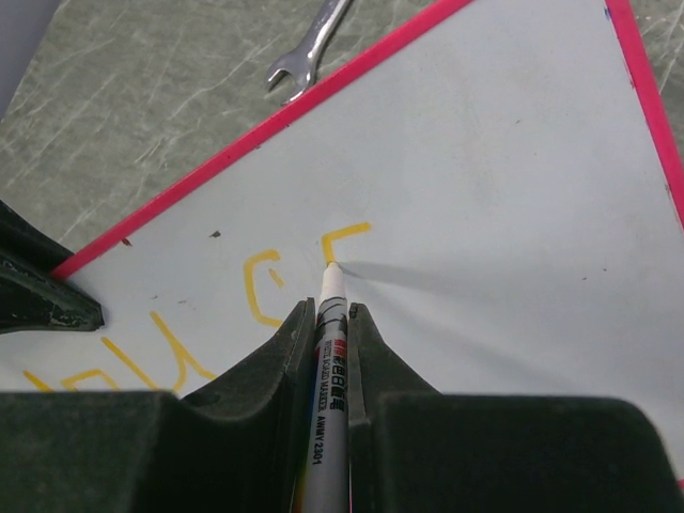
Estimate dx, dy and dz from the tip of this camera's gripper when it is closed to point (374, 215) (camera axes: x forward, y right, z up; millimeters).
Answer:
(28, 15, 34)

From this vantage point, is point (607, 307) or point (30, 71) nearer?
point (607, 307)

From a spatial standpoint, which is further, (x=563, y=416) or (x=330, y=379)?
(x=330, y=379)

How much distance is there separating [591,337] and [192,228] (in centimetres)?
17.5

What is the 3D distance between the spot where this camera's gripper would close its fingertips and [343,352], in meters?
0.03

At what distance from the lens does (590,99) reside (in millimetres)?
147

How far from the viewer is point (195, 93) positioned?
43.1 cm

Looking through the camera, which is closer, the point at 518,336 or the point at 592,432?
the point at 592,432

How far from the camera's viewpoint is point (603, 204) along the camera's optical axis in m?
0.17

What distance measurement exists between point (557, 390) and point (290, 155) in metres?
0.16

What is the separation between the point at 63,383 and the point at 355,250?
164mm

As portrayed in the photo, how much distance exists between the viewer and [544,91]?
0.15 meters

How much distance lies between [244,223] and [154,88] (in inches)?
13.36

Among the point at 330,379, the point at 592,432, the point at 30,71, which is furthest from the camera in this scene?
the point at 30,71

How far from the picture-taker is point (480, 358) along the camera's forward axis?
0.21 m

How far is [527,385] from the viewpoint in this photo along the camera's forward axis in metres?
0.21

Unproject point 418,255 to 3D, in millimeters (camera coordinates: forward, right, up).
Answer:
(185, 31, 0)

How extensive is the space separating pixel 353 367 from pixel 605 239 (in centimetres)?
13.1

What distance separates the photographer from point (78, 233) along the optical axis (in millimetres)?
470

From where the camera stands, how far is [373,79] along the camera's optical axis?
149 millimetres

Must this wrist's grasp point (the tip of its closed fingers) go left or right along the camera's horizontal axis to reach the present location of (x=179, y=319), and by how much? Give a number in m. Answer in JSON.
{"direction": "left", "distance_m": 0.071}

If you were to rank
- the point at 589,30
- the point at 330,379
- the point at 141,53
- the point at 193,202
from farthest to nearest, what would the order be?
the point at 141,53 → the point at 193,202 → the point at 589,30 → the point at 330,379

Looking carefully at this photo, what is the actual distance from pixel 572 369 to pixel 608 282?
0.156 feet

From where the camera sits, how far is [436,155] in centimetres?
16.1

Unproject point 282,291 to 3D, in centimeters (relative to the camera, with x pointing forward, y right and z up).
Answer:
(20.0, -2.5, -1.5)

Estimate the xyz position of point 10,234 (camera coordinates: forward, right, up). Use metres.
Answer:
(0.181, -0.129, 0.009)

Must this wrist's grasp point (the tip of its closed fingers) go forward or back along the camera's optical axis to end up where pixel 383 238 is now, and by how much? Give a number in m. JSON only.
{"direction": "forward", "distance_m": 0.033}
